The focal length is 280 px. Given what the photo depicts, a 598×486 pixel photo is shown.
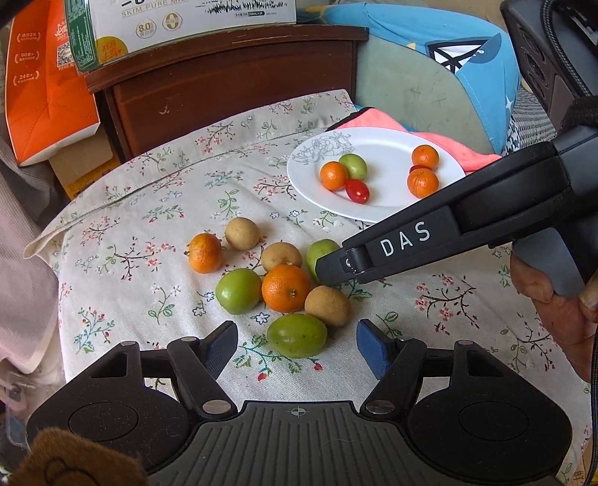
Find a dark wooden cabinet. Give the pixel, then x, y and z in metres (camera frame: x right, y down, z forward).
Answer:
[232, 97], at (-0.103, -0.246, 0.368)

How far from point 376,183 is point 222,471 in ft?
0.937

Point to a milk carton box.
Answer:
(179,22)

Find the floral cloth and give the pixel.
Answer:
(149, 224)

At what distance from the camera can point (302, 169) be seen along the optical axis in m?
0.295

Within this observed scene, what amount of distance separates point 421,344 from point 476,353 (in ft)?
0.072

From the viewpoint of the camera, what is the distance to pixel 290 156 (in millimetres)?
342

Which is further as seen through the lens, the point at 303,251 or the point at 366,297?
the point at 303,251

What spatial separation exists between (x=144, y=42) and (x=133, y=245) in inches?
11.97

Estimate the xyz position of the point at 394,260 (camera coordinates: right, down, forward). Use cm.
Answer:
(3.3, 0.1, 9.2)

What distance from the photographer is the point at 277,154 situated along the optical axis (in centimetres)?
35.1

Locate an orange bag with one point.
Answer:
[45,89]

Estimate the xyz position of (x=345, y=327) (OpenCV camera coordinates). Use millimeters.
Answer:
(30, 45, 178)

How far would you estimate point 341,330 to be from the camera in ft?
0.578

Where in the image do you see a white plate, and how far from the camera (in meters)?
(388, 202), 0.258 meters

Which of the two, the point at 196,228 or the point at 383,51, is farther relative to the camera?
the point at 383,51

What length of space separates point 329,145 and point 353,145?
0.034m

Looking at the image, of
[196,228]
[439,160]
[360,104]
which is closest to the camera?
[196,228]

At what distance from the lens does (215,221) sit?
260mm

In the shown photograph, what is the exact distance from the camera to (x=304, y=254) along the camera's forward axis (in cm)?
22.2

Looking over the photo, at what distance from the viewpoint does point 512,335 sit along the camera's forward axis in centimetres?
15.9

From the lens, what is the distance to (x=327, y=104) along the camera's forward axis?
0.444 m
